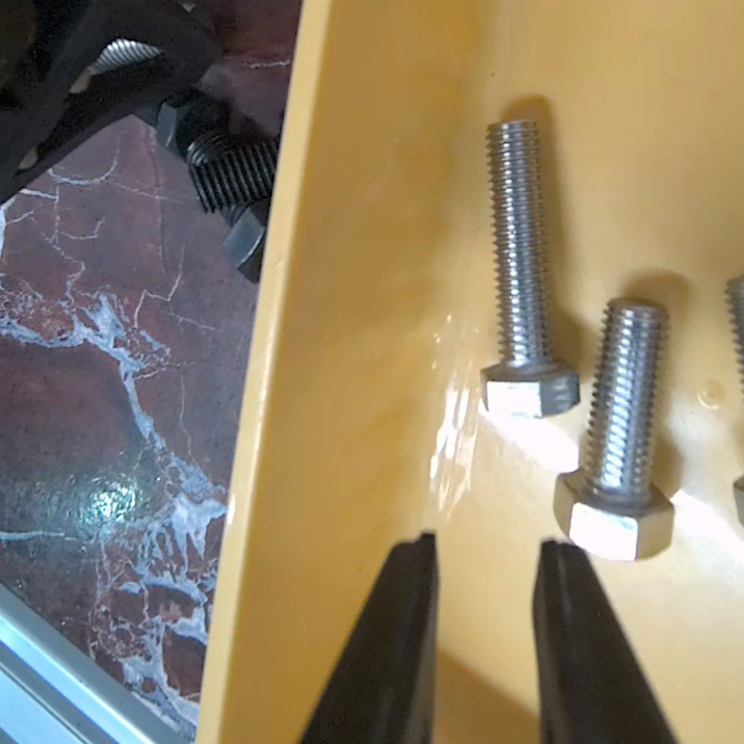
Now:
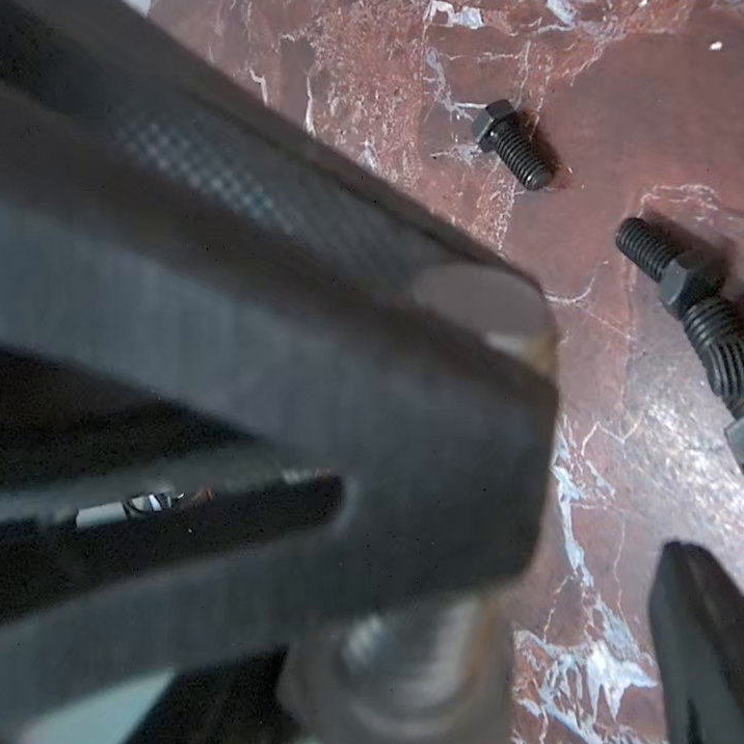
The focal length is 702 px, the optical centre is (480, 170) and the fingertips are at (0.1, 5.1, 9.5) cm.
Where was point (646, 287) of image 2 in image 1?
[156, 140]
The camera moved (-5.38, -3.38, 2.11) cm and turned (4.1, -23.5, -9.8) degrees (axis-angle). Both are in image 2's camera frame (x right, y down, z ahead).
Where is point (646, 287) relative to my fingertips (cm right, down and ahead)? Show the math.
In image 1: (156, 140)
Lens distortion: small
Corrected for the turn = (156, 140) rotated by (-4.1, 23.5, 9.8) degrees = (468, 165)
Parallax in x = 468 - 646 = -178 px
Pixels from centre = 468 - 480 = -12 px
Depth = (focal length * move right - pixels from centre * move ahead) / parallax = (702 * (-5.38) - (-12) * 2.11) / (-178) = (-3776.76 - (-25.32)) / (-178) = -3751.44 / (-178) = 21.1 cm
Right of the camera: about 5.0 cm
Down from the camera: about 3.3 cm
Offset = (right, down, depth) - fingertips = (5.0, 3.3, 21.1) - (0.1, 5.1, 9.5) = (4.9, -1.8, 11.6) cm
Between the fingers? no
